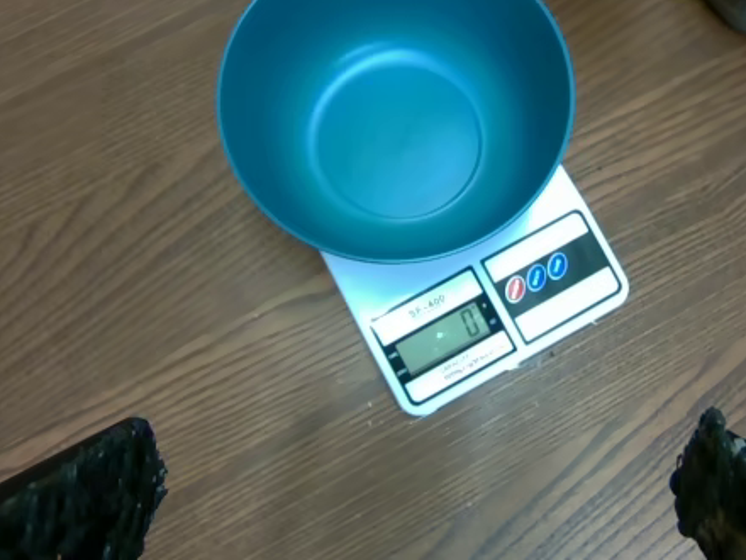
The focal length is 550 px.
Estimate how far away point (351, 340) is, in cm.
33.3
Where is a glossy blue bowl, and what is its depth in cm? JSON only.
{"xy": [395, 90], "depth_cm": 32.9}
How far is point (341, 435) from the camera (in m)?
0.321
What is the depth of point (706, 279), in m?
0.342
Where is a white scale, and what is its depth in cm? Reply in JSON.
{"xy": [458, 314], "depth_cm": 31.8}
